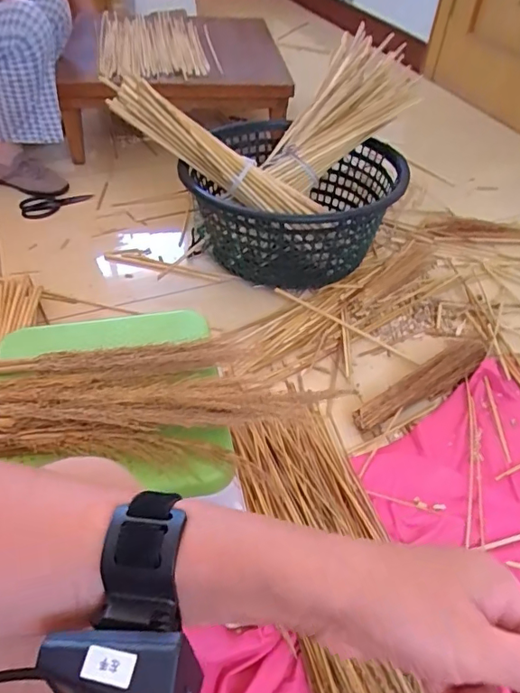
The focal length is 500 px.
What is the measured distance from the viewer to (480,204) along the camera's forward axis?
60.29 inches

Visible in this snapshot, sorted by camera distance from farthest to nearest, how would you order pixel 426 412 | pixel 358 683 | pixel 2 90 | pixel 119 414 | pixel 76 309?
pixel 2 90 > pixel 76 309 > pixel 426 412 > pixel 358 683 > pixel 119 414

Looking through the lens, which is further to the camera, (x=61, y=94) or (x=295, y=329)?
(x=61, y=94)

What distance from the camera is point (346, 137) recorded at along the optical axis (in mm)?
1190

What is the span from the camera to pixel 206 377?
53.2cm

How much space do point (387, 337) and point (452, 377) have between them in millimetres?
171

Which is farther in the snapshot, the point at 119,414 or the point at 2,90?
the point at 2,90

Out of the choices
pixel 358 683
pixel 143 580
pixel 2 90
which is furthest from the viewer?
pixel 2 90

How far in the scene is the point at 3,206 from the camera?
1.399 m

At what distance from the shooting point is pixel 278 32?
92.26 inches

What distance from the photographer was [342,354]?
102.1 centimetres

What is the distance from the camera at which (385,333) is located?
106.9 centimetres

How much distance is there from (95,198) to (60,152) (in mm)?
349

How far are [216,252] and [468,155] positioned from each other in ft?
2.933

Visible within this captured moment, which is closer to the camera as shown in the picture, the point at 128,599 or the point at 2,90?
the point at 128,599

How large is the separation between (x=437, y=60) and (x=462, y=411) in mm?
1755

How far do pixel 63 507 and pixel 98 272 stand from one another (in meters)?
1.057

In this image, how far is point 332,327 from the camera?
3.510 feet

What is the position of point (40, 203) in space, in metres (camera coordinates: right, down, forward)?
(-0.616, -0.401, 1.405)

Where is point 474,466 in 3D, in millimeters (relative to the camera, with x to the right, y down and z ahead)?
(356, 198, 832)

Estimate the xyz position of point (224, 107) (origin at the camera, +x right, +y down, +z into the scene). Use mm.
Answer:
(-105, -701, 1473)

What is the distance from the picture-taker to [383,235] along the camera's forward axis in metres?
1.311

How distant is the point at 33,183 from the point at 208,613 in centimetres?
144.2
